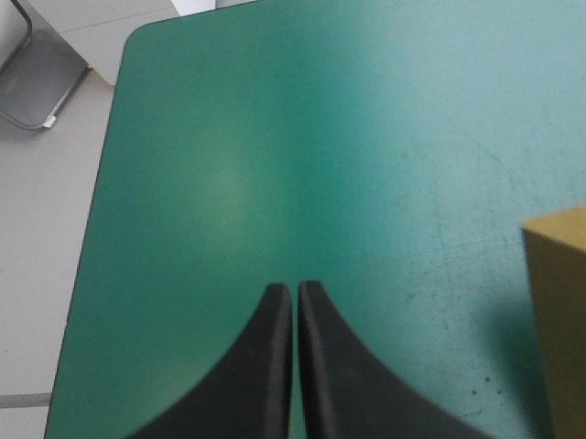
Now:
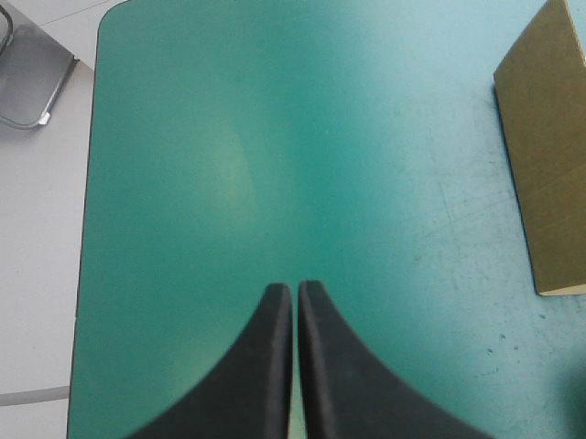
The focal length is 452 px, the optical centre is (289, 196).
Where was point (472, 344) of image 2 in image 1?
[457, 384]
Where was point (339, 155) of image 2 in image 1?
[344, 187]
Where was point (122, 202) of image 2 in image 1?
[128, 210]
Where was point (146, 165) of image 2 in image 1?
[156, 177]
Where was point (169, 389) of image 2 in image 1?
[154, 400]
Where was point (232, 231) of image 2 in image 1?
[233, 250]
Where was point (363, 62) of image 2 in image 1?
[376, 104]
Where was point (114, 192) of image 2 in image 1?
[121, 199]
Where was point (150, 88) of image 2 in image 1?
[169, 104]
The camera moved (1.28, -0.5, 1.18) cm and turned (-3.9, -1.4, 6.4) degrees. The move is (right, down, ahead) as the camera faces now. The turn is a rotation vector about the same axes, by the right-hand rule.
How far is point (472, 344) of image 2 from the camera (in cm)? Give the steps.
Same point in image 1: (457, 384)
Lens distortion: small
Without the rotation = (457, 384) rotated by (3.9, 1.4, -6.4) degrees = (483, 331)
Parallax in y = 331 - 344 = -13 px
Pixels from centre = 331 - 196 = 135 px
Depth = (focal length * move down - pixels from centre * move ahead) / parallax = (452 * (-0.5) - 135 * 1.18) / (-13) = (-226 - 159.3) / (-13) = -385.3 / (-13) = 29.6 cm
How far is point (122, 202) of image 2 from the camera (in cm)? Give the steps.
Same point in image 1: (128, 210)
Lens distortion: small
Without the rotation = (128, 210) rotated by (3.9, 1.4, -6.4) degrees = (141, 196)
Parallax in x = 141 - 122 = 19 px
Pixels from centre = 141 - 289 = -148 px
Depth = (focal length * move right - pixels from centre * move ahead) / parallax = (452 * 1.28 - (-148) * 1.18) / 19 = (578.56 - (-174.64)) / 19 = 753.2 / 19 = 39.6 cm
